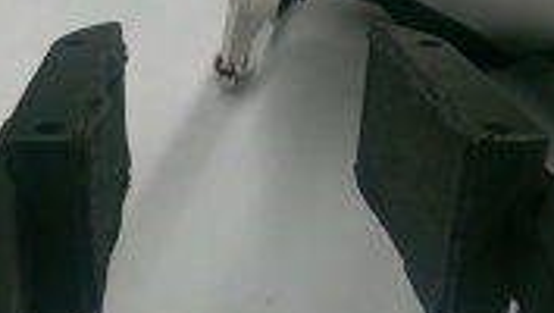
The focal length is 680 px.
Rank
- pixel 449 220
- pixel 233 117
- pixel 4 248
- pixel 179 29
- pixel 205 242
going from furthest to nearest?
pixel 179 29
pixel 233 117
pixel 205 242
pixel 449 220
pixel 4 248

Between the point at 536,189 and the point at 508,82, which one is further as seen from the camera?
the point at 508,82

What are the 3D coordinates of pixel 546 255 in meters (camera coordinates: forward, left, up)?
(0.079, -0.029, -0.011)

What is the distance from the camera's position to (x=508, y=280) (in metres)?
0.09

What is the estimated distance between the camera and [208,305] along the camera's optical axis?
0.522 feet

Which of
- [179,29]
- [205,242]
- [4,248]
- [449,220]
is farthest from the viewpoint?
[179,29]

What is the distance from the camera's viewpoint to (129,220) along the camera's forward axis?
173 mm

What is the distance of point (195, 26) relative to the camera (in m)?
0.21

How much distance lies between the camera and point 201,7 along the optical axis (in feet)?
0.71

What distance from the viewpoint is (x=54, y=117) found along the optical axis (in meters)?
0.08

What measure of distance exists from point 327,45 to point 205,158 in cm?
5.2

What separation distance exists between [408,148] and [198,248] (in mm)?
83

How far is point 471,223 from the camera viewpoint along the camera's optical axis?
0.275ft

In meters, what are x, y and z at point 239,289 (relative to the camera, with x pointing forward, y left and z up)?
(0.161, 0.009, -0.031)

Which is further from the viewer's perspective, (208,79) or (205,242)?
(208,79)

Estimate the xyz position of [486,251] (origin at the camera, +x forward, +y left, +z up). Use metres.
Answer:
(0.086, -0.025, -0.011)

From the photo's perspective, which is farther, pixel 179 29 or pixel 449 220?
pixel 179 29

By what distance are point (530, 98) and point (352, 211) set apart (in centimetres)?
5.9

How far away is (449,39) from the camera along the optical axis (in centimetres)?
20.1

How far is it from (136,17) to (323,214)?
9.3 centimetres

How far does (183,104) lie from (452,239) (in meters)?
0.12

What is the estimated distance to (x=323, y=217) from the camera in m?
0.17

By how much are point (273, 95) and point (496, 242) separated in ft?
0.38
